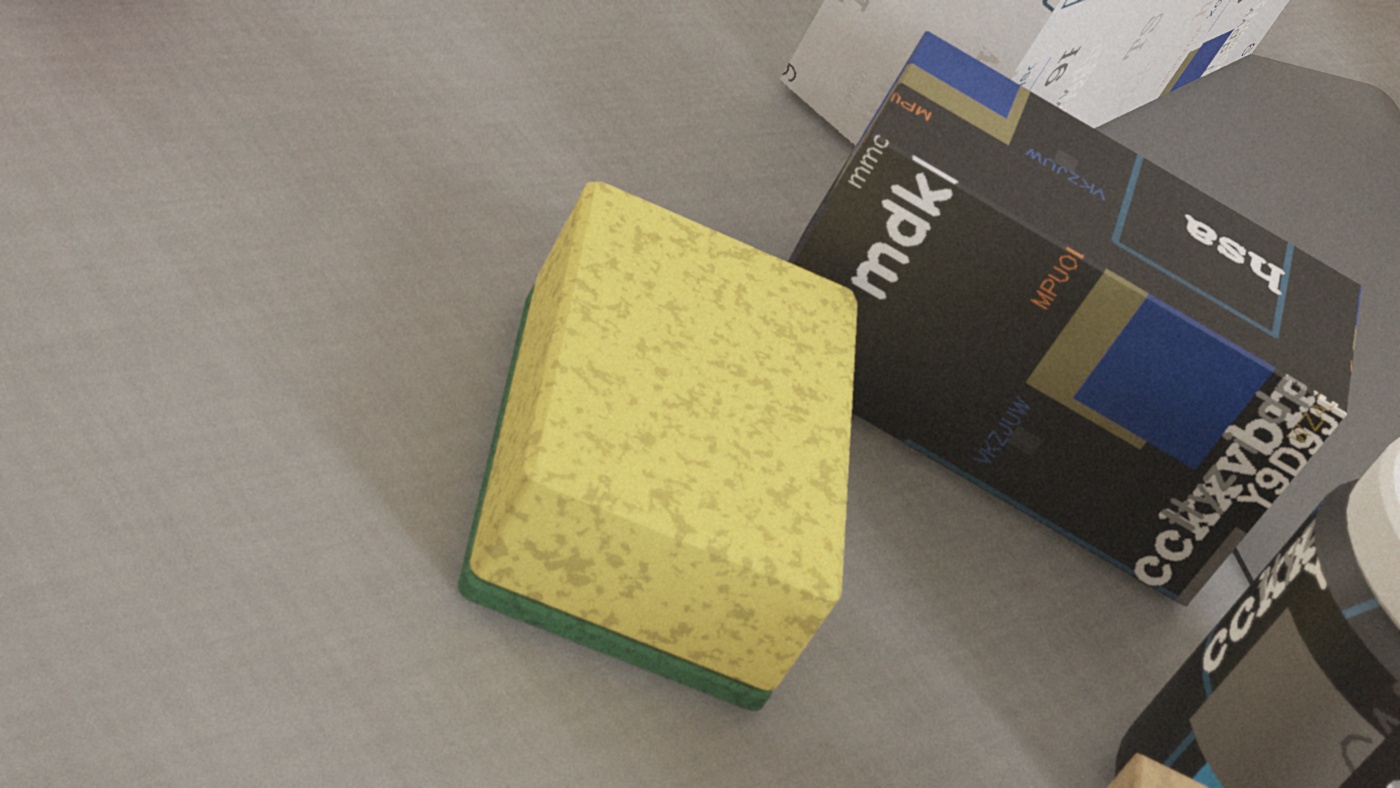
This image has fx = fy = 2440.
The z-distance from the camera to the sponge at (670, 452) is 19.5 inches.
Seen from the camera, the box at (1077, 322) lies at a depth of 22.3 inches.
In camera coordinates, point (1282, 522) has a depth of 25.5 inches.
Looking through the camera, point (406, 689) is about 18.5 inches away.
